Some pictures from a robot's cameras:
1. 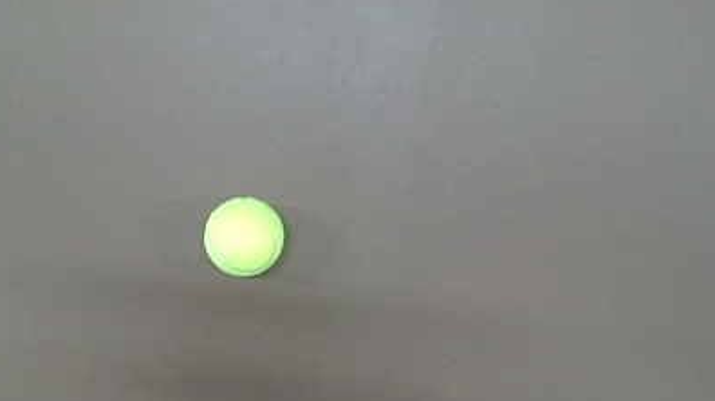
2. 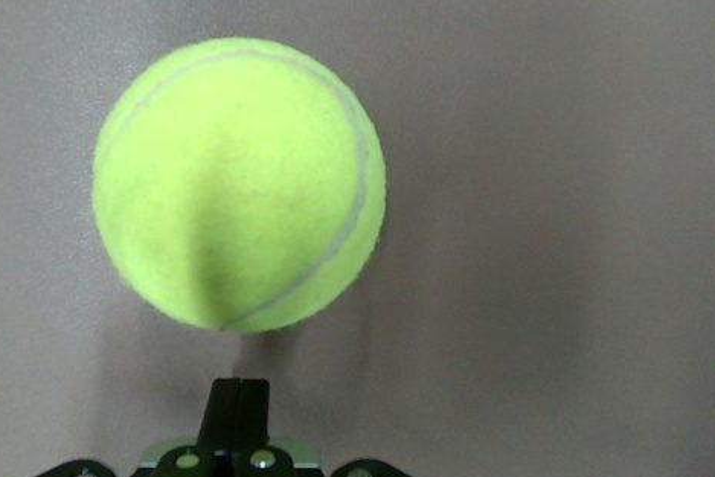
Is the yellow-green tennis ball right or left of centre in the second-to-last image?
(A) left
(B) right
(A)
